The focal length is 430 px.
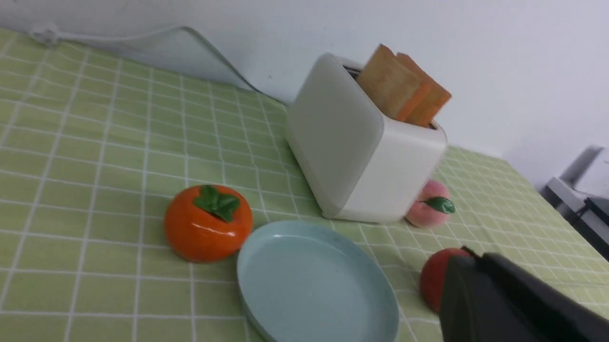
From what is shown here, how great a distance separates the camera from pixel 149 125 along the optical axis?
1.970ft

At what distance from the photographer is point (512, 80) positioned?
0.99 meters

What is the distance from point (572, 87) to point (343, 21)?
0.65m

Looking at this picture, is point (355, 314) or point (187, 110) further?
point (187, 110)

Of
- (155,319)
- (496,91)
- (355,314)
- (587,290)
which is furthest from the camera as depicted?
(496,91)

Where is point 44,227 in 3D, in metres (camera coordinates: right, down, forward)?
(-0.246, 0.048, 0.404)

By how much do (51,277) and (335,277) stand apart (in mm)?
288

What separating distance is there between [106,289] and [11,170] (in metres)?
0.18

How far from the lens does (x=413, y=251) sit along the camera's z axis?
0.62 meters

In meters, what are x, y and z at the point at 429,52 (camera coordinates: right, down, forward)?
(0.249, -0.252, 0.879)

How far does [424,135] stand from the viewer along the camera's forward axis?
52.7 cm

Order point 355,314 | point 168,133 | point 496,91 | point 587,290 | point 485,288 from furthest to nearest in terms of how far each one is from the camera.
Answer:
point 496,91
point 587,290
point 168,133
point 355,314
point 485,288

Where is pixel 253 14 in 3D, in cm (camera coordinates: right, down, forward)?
(-9.2, -27.7, 73.4)

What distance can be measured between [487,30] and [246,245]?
71.6 centimetres

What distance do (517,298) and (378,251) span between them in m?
0.49

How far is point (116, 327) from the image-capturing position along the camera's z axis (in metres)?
0.35

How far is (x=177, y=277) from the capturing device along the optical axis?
0.42 metres

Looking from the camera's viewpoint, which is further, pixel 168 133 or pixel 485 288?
pixel 168 133

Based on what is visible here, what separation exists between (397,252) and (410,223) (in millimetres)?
82

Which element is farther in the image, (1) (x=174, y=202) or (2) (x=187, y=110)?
(2) (x=187, y=110)

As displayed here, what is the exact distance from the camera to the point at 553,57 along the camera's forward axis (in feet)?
3.21

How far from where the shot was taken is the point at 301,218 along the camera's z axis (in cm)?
56.8

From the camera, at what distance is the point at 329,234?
539 mm
